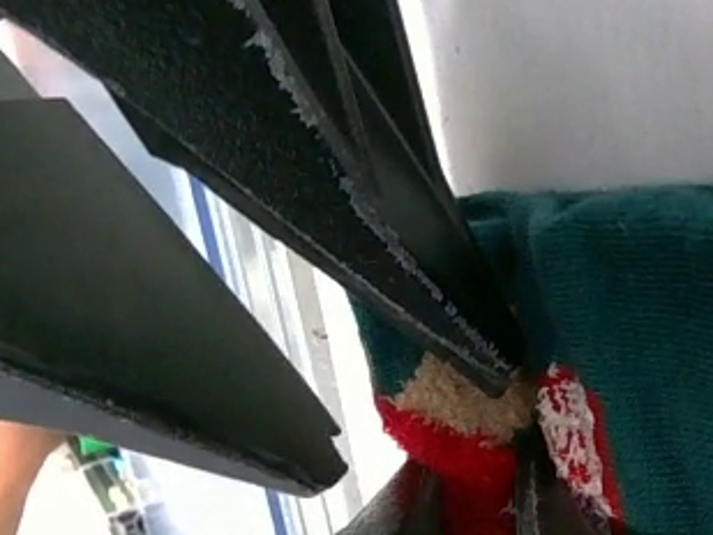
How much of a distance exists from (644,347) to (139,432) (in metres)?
0.061

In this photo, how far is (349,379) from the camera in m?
0.235

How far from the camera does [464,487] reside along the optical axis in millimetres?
125

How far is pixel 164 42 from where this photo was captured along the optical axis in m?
0.078

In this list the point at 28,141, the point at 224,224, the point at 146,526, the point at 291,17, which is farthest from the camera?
the point at 146,526

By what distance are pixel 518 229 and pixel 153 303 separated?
0.049 meters

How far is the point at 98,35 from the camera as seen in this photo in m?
0.076

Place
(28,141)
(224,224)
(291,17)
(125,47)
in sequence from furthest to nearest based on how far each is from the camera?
(224,224) → (28,141) → (291,17) → (125,47)

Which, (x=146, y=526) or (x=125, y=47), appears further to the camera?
(x=146, y=526)

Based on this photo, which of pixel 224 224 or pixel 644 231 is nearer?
pixel 644 231

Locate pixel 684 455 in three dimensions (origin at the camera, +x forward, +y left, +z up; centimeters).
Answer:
(9.9, -3.8, -2.2)

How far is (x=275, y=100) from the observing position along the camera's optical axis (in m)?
0.084

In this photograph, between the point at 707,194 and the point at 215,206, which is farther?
the point at 215,206

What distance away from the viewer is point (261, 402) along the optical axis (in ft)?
0.426

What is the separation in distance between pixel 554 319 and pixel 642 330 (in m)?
0.015

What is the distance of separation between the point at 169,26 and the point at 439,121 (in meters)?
0.089

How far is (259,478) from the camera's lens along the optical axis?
0.126 metres

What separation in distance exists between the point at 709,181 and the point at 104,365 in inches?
2.90

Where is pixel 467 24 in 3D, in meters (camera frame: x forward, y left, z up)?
(0.146, -0.018, 0.038)

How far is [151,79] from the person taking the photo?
0.262ft

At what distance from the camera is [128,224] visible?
131 millimetres

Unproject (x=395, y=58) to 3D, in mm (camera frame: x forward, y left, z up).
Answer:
(122, -5, 27)

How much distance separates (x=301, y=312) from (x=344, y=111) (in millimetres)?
162
